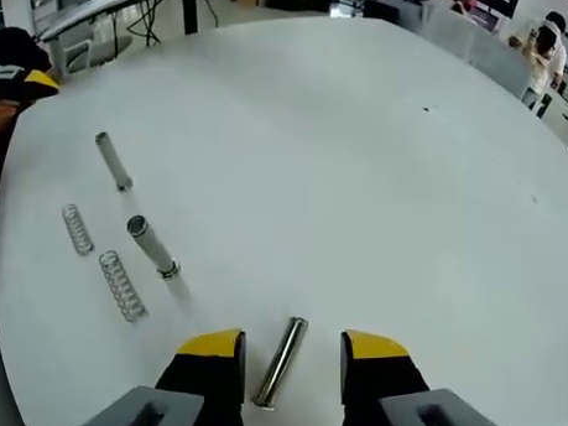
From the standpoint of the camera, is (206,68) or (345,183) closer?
(345,183)

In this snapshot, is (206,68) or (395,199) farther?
(206,68)

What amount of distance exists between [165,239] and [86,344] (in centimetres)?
10.0

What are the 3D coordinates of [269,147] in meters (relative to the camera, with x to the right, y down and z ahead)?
(-0.014, -0.061, 0.242)

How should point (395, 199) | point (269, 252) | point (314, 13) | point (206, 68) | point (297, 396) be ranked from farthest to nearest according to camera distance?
point (314, 13) → point (206, 68) → point (395, 199) → point (269, 252) → point (297, 396)

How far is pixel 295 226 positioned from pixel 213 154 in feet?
0.346

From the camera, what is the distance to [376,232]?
0.194m

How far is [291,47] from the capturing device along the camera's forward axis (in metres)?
0.430

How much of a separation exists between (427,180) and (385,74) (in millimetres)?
265

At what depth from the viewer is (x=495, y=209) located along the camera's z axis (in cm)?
22.6

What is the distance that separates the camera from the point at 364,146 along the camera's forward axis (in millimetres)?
257

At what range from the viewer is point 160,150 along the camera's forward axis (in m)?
0.233

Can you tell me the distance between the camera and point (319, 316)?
0.154 metres

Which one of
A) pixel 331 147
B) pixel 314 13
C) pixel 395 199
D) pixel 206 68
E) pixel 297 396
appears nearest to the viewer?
pixel 297 396

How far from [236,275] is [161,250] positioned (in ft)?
0.172

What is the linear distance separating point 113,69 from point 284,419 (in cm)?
57.3

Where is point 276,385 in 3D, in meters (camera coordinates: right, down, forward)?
(-0.004, 0.095, 0.122)

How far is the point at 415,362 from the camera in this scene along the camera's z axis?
0.446 feet

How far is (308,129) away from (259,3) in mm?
4794

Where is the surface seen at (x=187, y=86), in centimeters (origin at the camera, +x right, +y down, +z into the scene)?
(-13.2, -17.6, 31.5)

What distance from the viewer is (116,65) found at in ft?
1.260

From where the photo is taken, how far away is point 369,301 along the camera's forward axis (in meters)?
0.161
